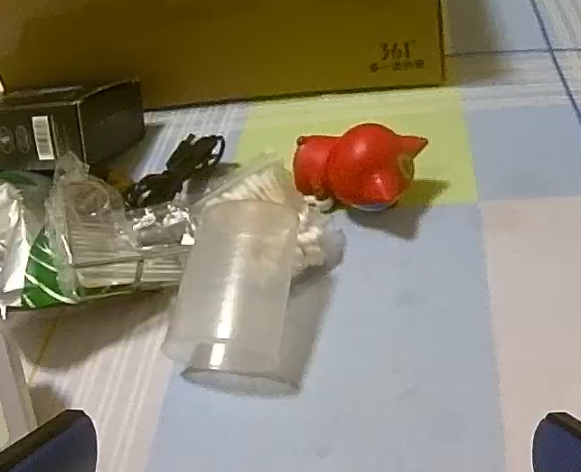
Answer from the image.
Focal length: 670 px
Q: Camera distance of the open cardboard box seen at (216,13) (cm)? Roughly is fine.
A: 43 cm
Q: Depth of the black carton seen at (41,127) minus depth of point (90,337) (cm)? Roughly is fine.
A: 7 cm
Q: Can you tell how far point (461,74) is from the camera (cm)? Roughly is fine.
A: 46 cm
Q: What is the Euclidean distance between point (90,337) and the red toy seen at (360,167) (cm)? Roughly is fine.
A: 16 cm
Q: what is distance of the checked cloth seen at (496,307) to the camera
Give it in cm. Roughly is fine.
A: 30 cm
